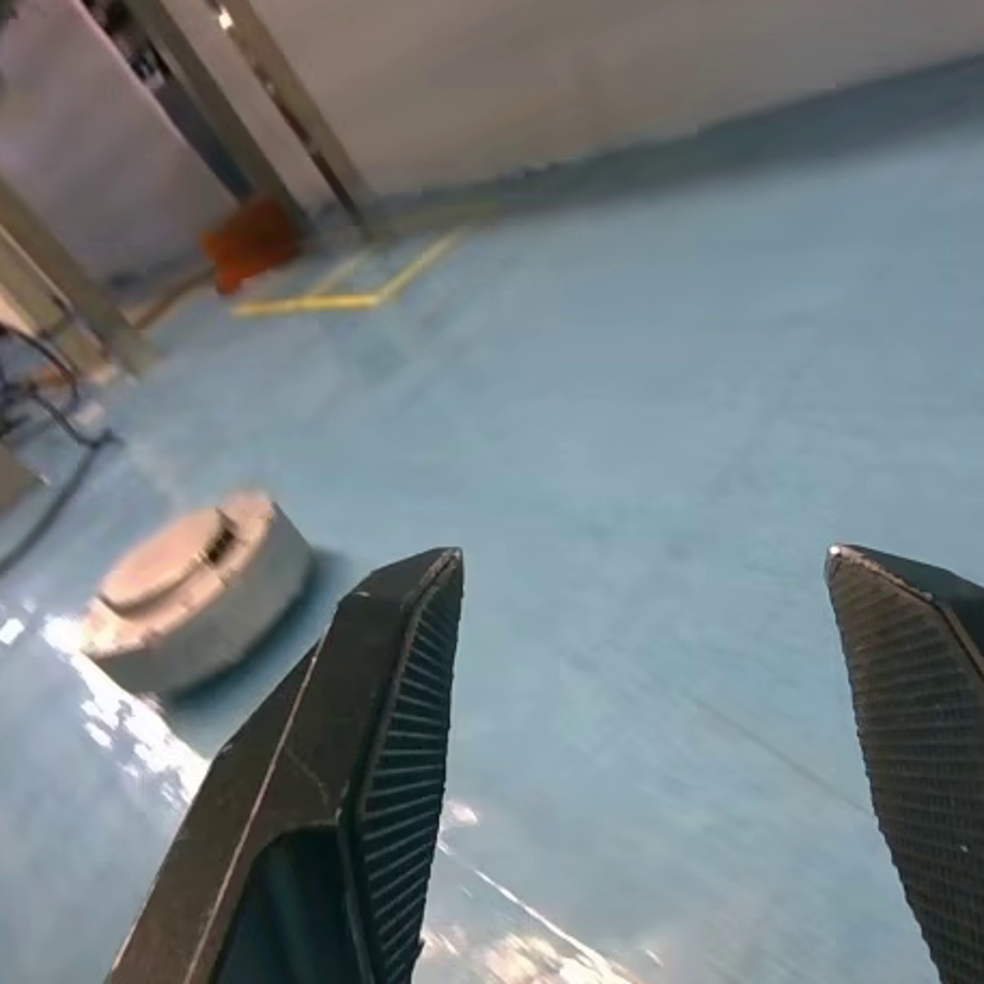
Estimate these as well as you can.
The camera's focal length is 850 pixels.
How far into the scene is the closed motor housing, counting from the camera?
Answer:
31.8 cm
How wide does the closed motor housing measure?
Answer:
8.8 cm
